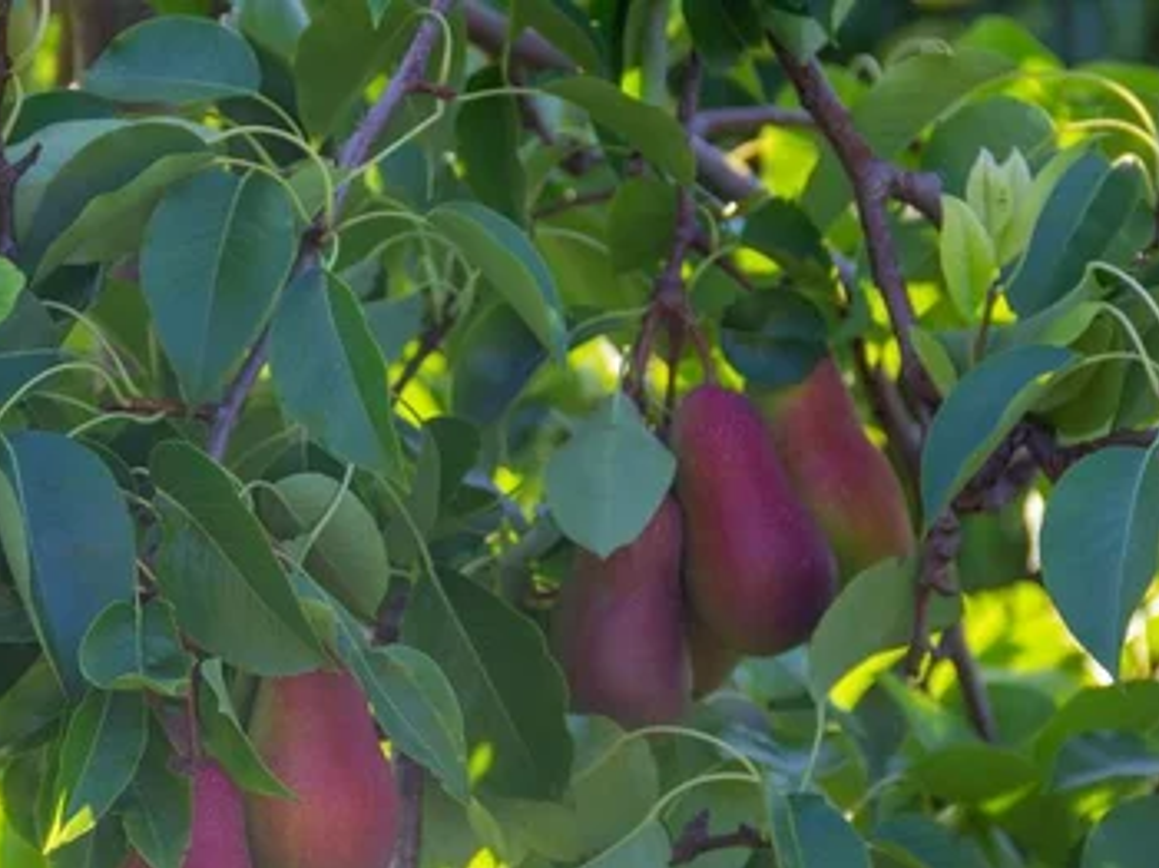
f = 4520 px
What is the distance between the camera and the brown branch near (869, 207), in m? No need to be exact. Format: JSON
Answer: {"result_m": 1.7}
